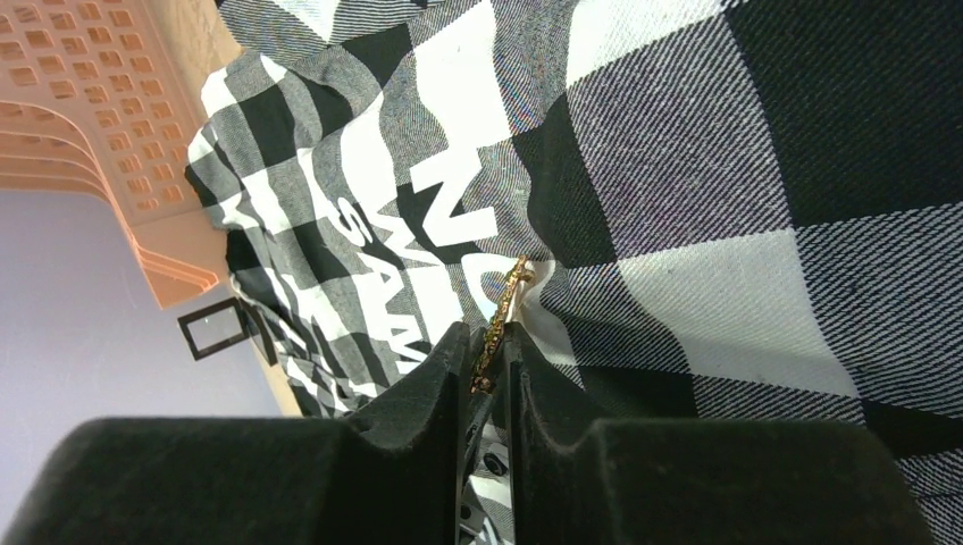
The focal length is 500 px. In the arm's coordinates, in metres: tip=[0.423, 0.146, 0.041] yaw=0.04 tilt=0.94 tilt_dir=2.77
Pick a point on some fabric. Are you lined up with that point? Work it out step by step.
Fabric: pixel (700, 148)
Where the gripper would land if lowered vertically: (535, 306)
Offset right in the image: about 0.044 m
Offset up in the image: about 0.063 m
Image right, in the arm's axes = (cos(yaw), sin(yaw)) = (cos(0.04), sin(0.04)) = (0.999, 0.040)
Image up, in the arm's axes = (-sin(yaw), cos(yaw)) = (-0.040, 0.999)
Move = offset right * image right + offset up * image up = 0.044 * (0.999, 0.040) + 0.063 * (-0.040, 0.999) = (0.041, 0.065) m
Goal = tip + move = (0.423, 0.146) + (0.041, 0.065) = (0.464, 0.211) m
Distance to move = sqrt(0.041^2 + 0.065^2) = 0.077 m
Lined up (within 0.02 m)? 0.077 >= 0.02, so no
